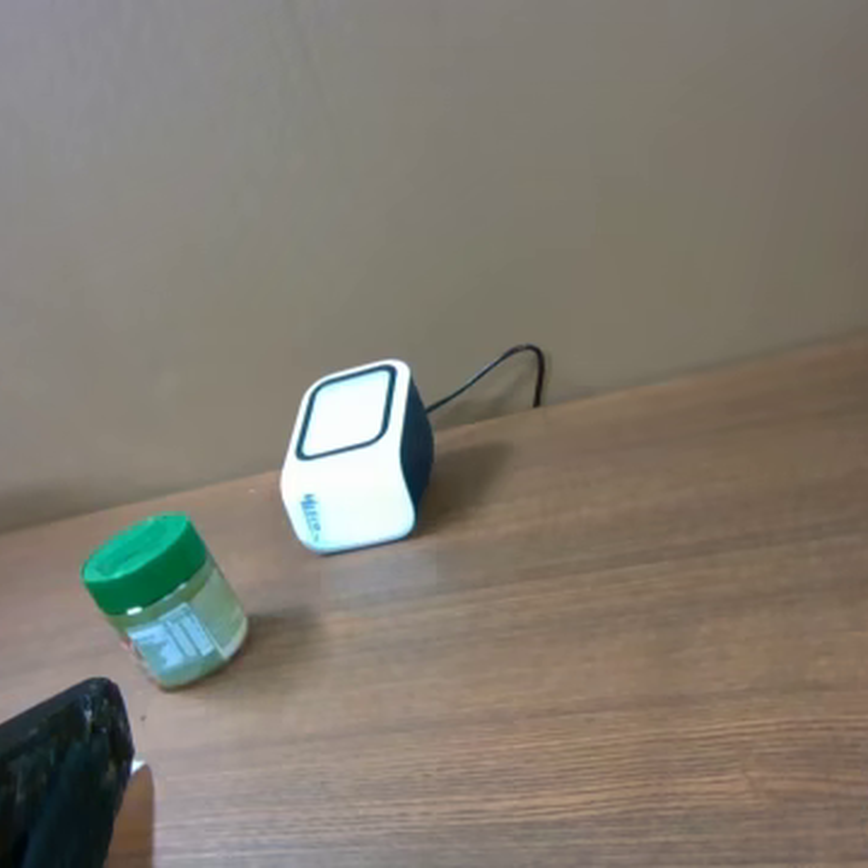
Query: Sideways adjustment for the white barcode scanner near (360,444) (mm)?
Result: left by 100 mm
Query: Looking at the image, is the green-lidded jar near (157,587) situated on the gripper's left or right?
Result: left
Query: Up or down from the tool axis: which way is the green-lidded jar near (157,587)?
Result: down
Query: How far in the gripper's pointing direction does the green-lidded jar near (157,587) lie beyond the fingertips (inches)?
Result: ~11.0 in
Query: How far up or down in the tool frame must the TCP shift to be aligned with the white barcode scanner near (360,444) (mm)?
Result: down by 154 mm
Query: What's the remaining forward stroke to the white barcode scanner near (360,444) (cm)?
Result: ~40.0 cm
